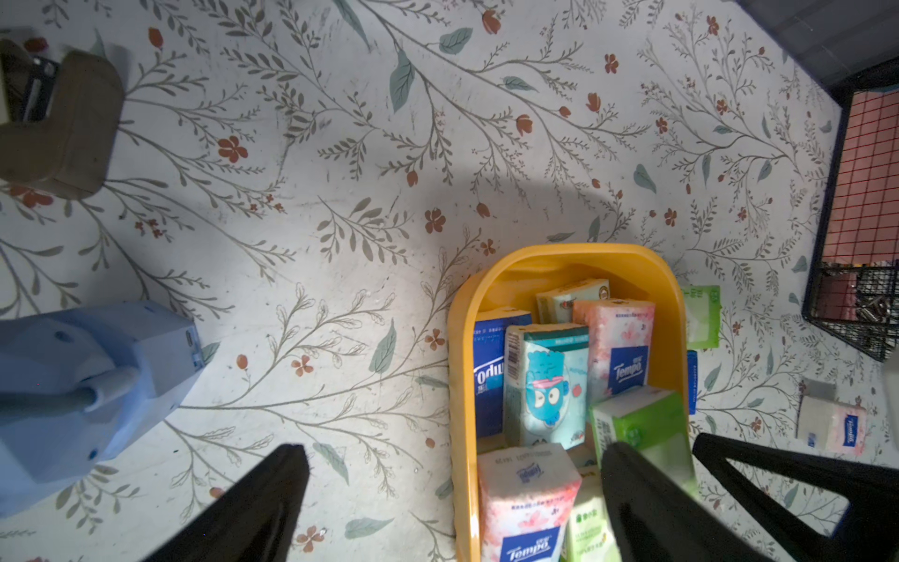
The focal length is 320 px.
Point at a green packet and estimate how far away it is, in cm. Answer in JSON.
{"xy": [700, 297], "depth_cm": 26.7}
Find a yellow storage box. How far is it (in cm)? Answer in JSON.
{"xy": [535, 270], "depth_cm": 24.0}
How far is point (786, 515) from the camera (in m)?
0.165
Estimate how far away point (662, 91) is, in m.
0.291
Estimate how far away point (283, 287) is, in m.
0.190
